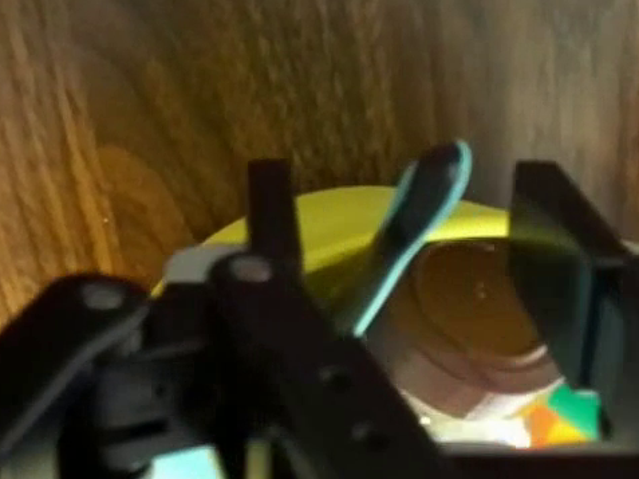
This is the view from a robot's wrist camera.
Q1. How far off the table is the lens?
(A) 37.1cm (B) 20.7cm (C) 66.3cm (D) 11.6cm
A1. B

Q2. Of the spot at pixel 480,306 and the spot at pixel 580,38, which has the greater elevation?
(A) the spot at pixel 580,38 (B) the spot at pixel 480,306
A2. B

